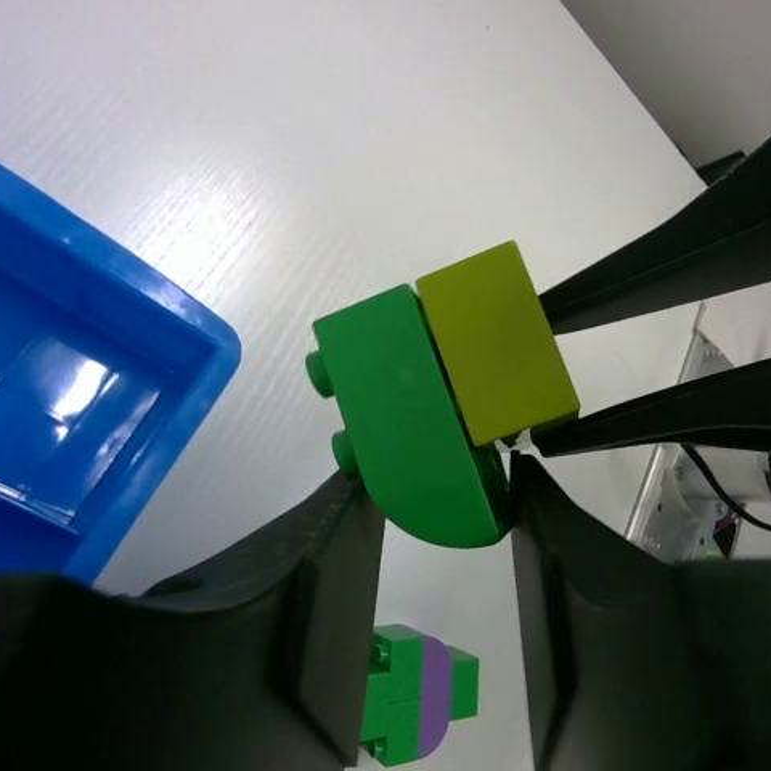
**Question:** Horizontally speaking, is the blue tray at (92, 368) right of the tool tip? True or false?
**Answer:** False.

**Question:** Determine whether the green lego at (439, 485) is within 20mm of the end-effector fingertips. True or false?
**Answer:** False.

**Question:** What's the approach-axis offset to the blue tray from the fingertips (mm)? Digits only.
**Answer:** 109

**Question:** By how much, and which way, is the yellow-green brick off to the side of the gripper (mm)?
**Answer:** 8 right

